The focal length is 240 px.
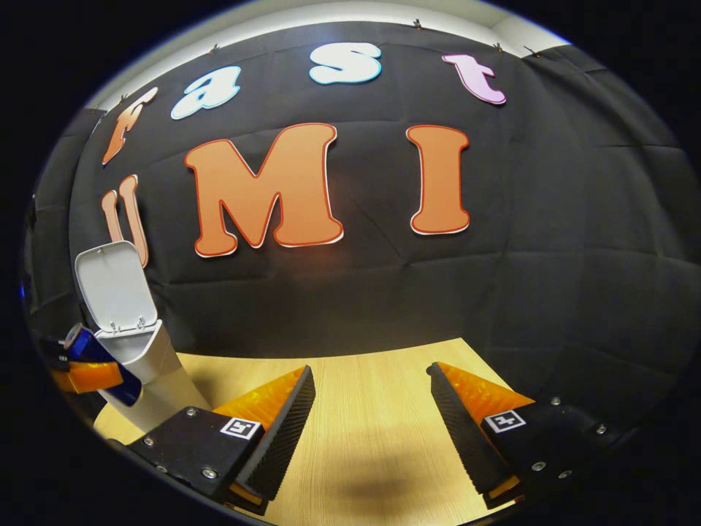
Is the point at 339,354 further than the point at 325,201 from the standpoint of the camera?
Yes

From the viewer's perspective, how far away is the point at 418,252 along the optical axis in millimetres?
559

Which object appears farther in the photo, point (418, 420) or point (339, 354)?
point (339, 354)

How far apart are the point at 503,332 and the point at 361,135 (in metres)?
0.782

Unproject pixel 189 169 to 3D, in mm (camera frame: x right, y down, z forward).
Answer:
(-410, -272, 445)

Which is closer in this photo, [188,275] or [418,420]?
[418,420]

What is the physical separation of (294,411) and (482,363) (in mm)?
598

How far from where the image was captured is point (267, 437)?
65 millimetres

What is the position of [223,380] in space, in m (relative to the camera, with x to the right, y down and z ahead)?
(-0.392, 0.396, 0.548)

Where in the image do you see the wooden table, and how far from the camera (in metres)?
(369, 380), 0.523 metres

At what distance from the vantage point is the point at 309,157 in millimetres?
473

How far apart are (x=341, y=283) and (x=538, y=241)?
1.950 feet

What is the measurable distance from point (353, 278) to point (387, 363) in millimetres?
286

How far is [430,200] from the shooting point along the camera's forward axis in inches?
20.46

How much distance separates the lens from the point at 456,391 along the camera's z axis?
0.313 ft

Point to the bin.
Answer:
(147, 365)

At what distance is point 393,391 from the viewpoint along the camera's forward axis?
469mm

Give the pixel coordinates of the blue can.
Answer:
[101,354]

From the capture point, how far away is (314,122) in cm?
45.0

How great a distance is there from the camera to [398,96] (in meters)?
0.439
